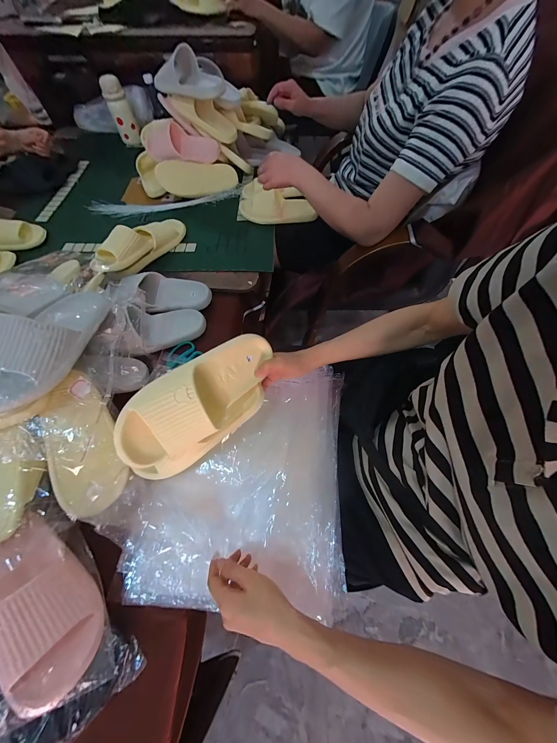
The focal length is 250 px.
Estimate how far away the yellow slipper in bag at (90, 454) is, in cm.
42.2
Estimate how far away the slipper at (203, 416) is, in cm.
39.6
